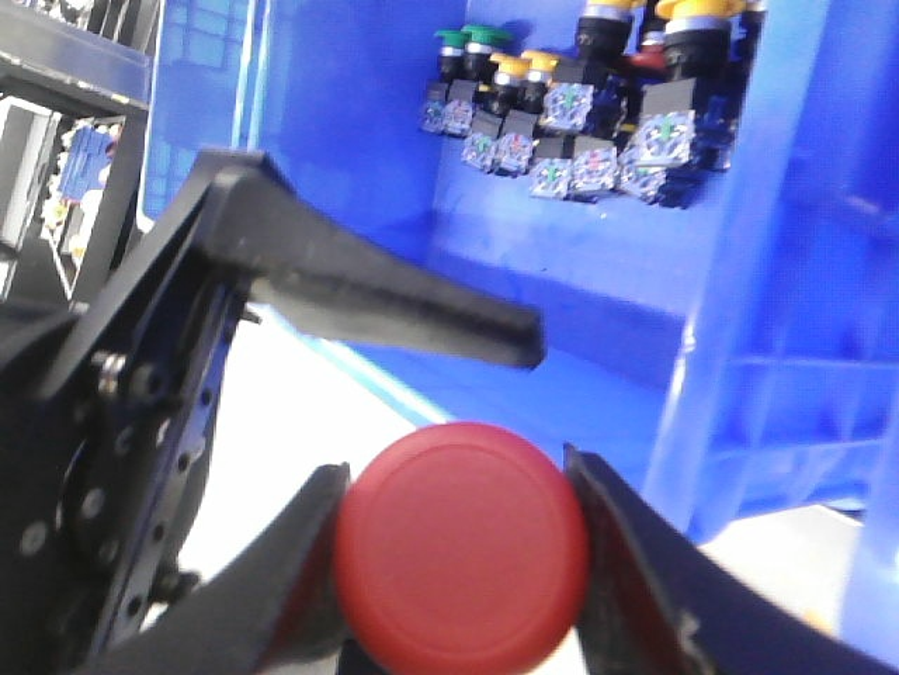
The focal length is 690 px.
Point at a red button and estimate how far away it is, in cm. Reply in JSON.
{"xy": [460, 549], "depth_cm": 9.7}
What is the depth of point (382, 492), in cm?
10.1
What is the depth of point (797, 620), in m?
0.069
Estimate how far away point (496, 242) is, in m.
0.466
